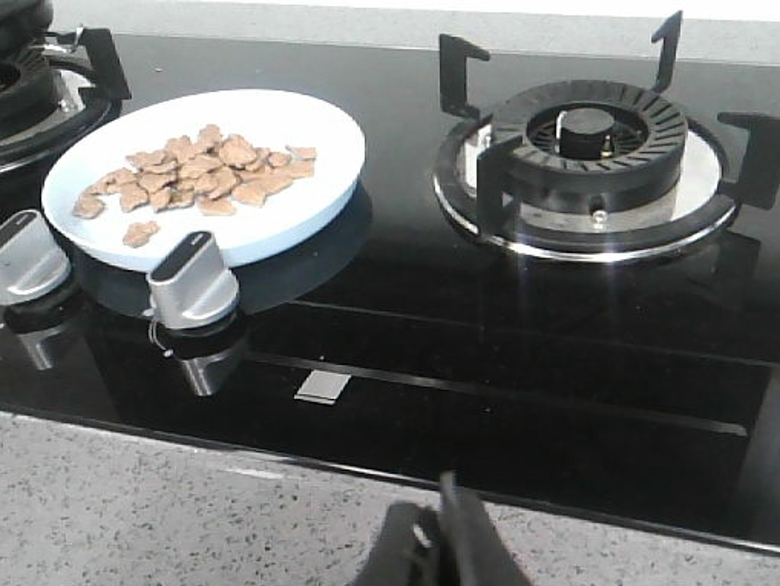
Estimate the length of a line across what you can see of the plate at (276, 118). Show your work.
Actual size: about 18.2 cm
Edge pixels: (43, 188), (359, 171)
Size in pixels = sqrt((359 - 43)^2 + (188 - 171)^2) = 316 px
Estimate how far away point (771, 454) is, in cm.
29.5
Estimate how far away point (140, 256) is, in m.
0.390
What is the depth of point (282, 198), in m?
0.447
